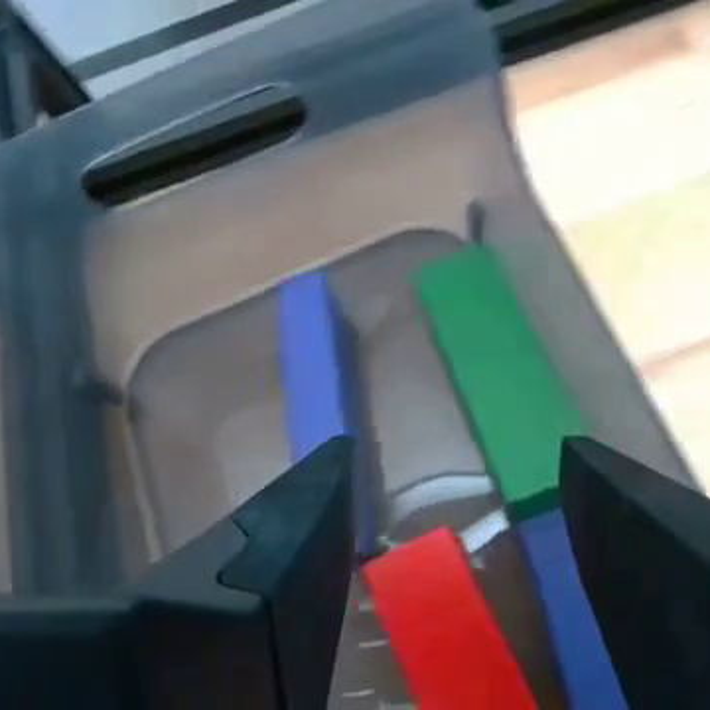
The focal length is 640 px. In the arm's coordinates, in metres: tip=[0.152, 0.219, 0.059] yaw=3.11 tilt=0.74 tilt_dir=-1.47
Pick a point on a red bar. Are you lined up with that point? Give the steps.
Red bar: pixel (438, 622)
Spot straight below the gripper: (464, 525)
Offset right in the image ≈ -0.006 m
Offset up in the image ≈ -0.024 m
Image right, in the arm's axes = (cos(yaw), sin(yaw)) = (cos(3.11), sin(3.11)) = (-1.000, 0.032)
Image up, in the arm's axes = (-sin(yaw), cos(yaw)) = (-0.032, -1.000)
Move = offset right × image right + offset up × image up = -0.006 × (-1.000, 0.032) + (-0.024) × (-0.032, -1.000) = (0.007, 0.024) m
Target = tip + move = (0.152, 0.219) + (0.007, 0.024) = (0.159, 0.243) m
Length of the move = √(0.007² + 0.024²) = 0.025 m
Lined up (within 0.02 m)? 0.025 ≥ 0.02, so no
